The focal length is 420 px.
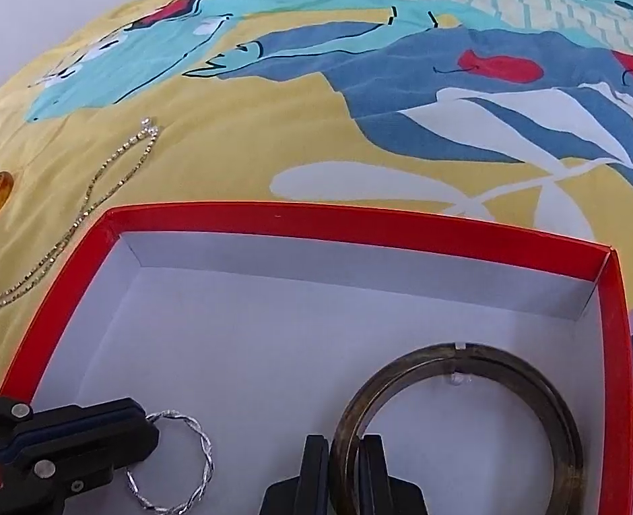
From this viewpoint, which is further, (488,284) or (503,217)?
(503,217)

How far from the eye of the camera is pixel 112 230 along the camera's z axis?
0.174m

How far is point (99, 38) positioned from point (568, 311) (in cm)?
87.6

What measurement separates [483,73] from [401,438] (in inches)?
9.67

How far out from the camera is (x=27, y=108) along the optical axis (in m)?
0.461

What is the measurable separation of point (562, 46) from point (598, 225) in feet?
0.735

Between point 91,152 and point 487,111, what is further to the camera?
point 91,152

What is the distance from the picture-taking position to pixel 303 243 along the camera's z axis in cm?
14.8

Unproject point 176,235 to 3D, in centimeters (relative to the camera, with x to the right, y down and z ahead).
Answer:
(-5.8, -1.1, 16.6)

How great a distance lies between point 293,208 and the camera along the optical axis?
0.455 ft

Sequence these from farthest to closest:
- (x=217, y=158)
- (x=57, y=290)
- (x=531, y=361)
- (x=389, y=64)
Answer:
(x=389, y=64), (x=217, y=158), (x=57, y=290), (x=531, y=361)

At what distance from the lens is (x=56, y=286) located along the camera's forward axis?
15.0 cm

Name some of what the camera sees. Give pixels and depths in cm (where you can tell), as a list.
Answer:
- twisted silver bracelet (193, 476)
- red-rimmed white box (621, 422): 7.7 cm
- brown tortoiseshell bangle (537, 422)
- long gold chain (81, 220)

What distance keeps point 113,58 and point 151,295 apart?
1.544ft

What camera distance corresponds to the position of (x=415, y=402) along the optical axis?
12.2cm

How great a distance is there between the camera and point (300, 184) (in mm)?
195

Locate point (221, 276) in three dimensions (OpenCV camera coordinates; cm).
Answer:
(-4.0, 0.7, 17.1)

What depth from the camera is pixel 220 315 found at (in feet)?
0.523
